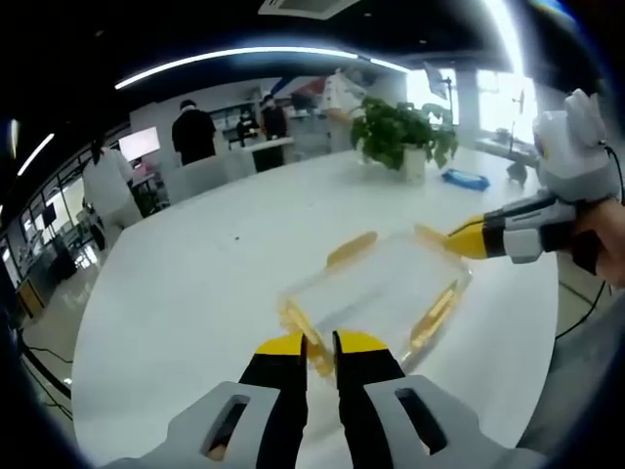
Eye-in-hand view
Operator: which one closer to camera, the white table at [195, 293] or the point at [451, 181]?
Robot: white table at [195, 293]
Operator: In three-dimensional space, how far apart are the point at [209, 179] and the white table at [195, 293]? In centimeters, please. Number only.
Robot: 72.5
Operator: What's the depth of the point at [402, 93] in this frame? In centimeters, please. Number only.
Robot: 351.0
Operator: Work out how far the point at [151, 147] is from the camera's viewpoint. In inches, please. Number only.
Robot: 60.8
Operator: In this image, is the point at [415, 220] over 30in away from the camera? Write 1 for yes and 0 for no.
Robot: 0
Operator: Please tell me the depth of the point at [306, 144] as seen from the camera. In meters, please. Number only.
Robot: 1.800
